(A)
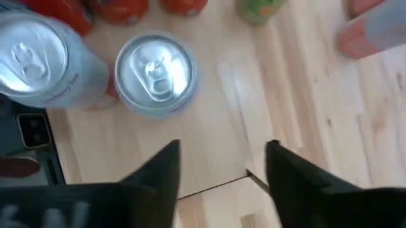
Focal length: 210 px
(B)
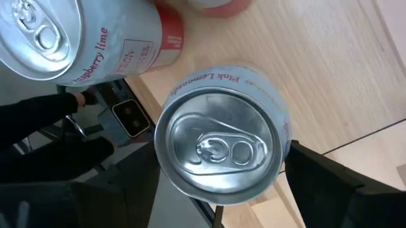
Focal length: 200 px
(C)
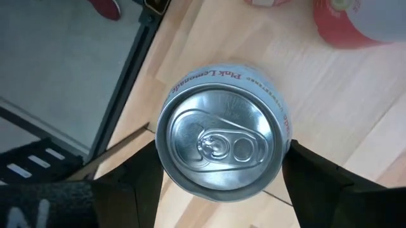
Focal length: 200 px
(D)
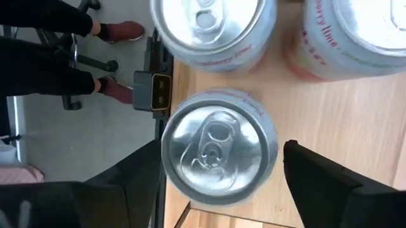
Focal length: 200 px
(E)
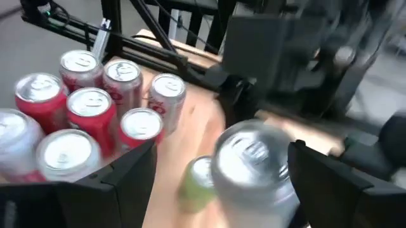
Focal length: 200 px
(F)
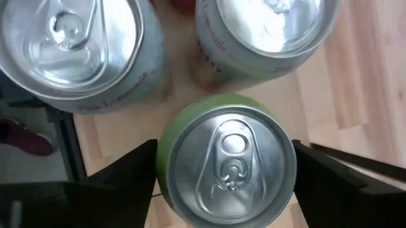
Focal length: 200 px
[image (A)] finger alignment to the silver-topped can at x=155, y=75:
Left 49 mm / up 29 mm.
